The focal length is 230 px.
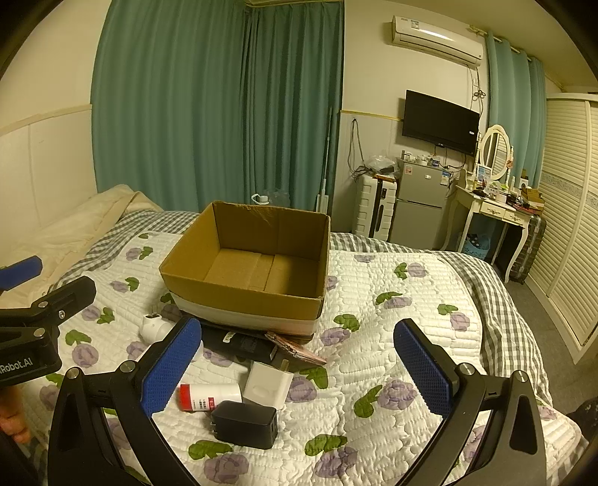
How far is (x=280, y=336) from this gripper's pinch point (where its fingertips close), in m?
0.187

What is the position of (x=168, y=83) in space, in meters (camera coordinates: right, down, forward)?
(-0.790, -1.018, 0.953)

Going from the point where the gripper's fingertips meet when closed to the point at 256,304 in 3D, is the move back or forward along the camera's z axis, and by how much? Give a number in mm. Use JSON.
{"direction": "forward", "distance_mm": 142}

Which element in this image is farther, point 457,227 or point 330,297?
point 457,227

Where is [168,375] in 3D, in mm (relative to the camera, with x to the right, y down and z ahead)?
(-50, 47, 68)

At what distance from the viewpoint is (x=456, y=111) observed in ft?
4.560

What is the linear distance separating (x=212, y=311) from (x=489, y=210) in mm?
1968

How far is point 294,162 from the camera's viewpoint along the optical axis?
212.1 centimetres

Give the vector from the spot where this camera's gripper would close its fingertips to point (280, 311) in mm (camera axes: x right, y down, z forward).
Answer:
(-24, 38, 146)

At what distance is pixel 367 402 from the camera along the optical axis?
211 mm

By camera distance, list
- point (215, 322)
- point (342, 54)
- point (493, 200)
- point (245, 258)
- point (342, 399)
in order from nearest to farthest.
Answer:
1. point (342, 399)
2. point (215, 322)
3. point (245, 258)
4. point (493, 200)
5. point (342, 54)

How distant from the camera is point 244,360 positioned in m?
0.297

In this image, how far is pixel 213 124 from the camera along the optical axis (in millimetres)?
1542

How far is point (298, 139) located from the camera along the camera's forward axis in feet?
6.537

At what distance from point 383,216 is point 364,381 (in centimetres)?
160.9

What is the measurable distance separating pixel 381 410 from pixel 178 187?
159.1 cm

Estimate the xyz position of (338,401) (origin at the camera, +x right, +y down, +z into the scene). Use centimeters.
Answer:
(4.9, 18.5, 23.6)

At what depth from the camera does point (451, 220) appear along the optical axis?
178.2 centimetres

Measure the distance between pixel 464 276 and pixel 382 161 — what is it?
1.448m

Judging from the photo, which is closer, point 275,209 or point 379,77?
point 275,209

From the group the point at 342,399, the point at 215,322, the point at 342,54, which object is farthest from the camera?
the point at 342,54

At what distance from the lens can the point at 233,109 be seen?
1.757 metres

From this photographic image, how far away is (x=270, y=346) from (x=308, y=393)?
0.267 feet

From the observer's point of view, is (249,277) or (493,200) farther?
(493,200)

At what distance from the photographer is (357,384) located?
0.806ft

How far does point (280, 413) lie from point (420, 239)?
183.7 centimetres

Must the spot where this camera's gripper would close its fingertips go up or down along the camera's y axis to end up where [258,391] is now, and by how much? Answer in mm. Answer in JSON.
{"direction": "down", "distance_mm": 132}
